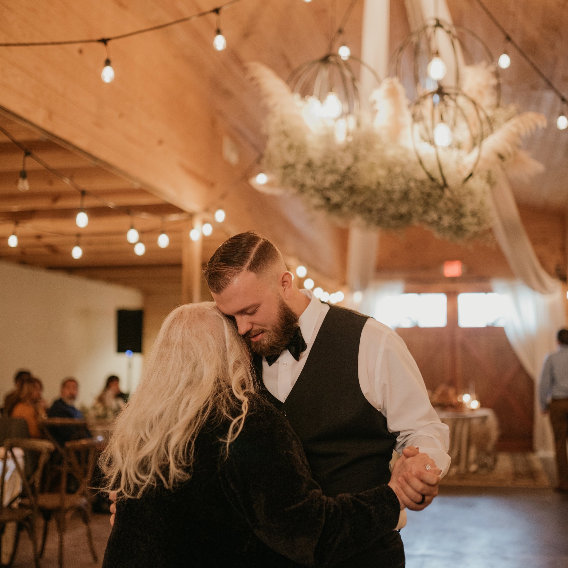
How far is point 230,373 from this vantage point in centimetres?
151

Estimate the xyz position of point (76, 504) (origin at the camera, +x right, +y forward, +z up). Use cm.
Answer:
(-156, 450, -165)

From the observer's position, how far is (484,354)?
37.4 ft

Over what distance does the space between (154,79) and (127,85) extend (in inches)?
21.4

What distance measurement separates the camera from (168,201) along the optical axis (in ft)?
17.6

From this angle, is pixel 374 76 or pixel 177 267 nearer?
pixel 374 76

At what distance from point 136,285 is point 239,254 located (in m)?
10.8

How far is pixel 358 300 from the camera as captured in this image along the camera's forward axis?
9.78m

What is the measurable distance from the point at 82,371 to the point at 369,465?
31.5 feet

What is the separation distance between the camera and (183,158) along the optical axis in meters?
5.66

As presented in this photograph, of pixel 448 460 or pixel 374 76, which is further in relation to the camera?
pixel 374 76

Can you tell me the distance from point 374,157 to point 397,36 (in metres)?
2.90

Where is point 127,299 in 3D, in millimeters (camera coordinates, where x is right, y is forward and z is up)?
(-3199, 12305, -319)

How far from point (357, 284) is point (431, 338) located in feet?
14.0

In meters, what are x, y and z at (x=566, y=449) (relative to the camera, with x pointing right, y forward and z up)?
(3.30, 7.01, -1.93)

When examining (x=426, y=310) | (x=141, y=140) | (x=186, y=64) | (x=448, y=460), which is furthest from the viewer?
(x=426, y=310)

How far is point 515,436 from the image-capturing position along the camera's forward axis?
11.1m

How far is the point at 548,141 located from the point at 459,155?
13.5 ft

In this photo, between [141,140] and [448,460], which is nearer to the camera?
[448,460]

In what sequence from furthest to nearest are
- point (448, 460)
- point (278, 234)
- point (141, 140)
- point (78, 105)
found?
point (278, 234) > point (141, 140) > point (78, 105) > point (448, 460)

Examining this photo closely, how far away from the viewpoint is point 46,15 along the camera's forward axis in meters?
3.67

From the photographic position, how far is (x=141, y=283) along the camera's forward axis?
1189 cm

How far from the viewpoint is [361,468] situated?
167 centimetres
